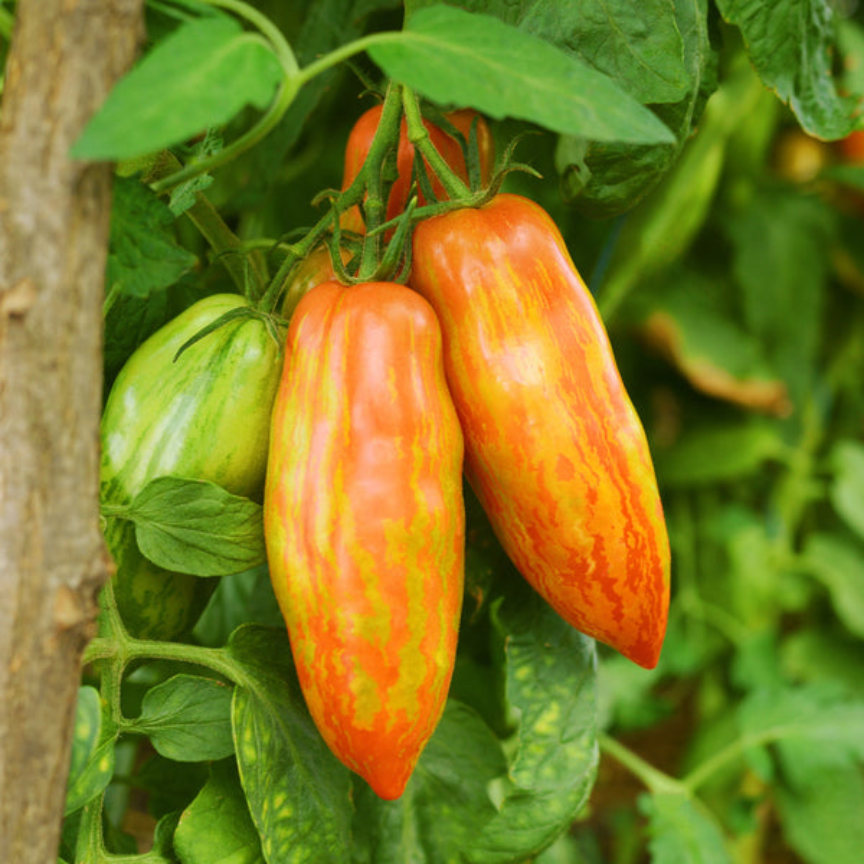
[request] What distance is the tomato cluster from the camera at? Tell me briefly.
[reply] Approximately 0.320 m.
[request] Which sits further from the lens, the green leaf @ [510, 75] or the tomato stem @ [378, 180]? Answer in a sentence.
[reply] The tomato stem is more distant.
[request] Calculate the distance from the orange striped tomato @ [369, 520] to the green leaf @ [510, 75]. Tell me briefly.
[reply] 0.097 m or so.
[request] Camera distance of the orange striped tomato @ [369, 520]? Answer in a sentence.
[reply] It's roughly 0.315 m from the lens.
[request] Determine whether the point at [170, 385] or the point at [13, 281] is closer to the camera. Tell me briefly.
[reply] Closer: the point at [13, 281]
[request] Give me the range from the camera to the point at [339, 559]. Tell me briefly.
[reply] Depth: 0.314 m.
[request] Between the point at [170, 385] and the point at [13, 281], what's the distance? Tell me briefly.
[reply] Looks like 0.074 m.
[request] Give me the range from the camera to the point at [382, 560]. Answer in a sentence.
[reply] It's about 0.315 m away.
